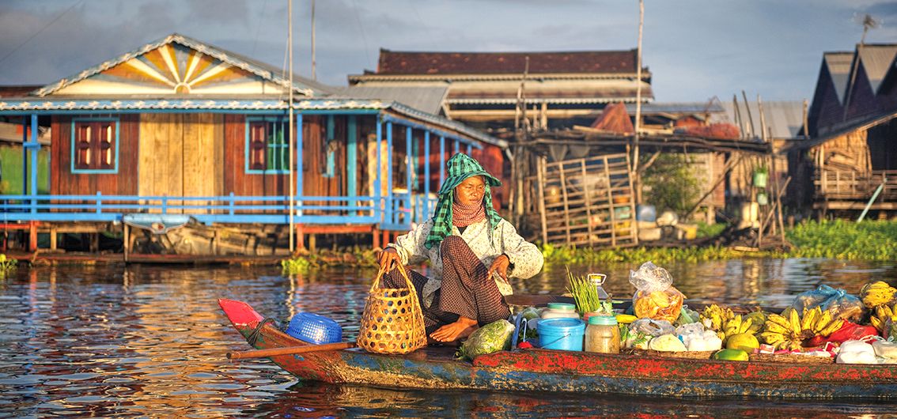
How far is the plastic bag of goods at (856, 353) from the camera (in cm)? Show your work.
Edges: (835, 359), (878, 358)
Real span ≈ 27.8 cm
Span in pixels = √((878 - 835)² + (359 - 358)²) = 43 px
Focal length ≈ 1020 px
Depth = focal length · real span / span in pixels = 1020 · 27.8 / 43 = 659.4 cm
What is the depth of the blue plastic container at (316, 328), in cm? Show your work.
Edges: (288, 322), (342, 337)
Real span ≈ 39.1 cm
Span in pixels = √((342 - 288)² + (337 - 322)²) = 56 px
Depth = focal length · real span / span in pixels = 1020 · 39.1 / 56 = 712.2 cm
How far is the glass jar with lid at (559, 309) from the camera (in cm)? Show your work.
Edges: (539, 314), (579, 314)
Real span ≈ 28.7 cm
Span in pixels = 579 - 539 = 40 px
Depth = focal length · real span / span in pixels = 1020 · 28.7 / 40 = 731.9 cm
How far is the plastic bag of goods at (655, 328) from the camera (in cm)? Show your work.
Edges: (630, 325), (674, 330)
Real span ≈ 31.2 cm
Span in pixels = √((674 - 630)² + (330 - 325)²) = 44 px
Depth = focal length · real span / span in pixels = 1020 · 31.2 / 44 = 723.3 cm
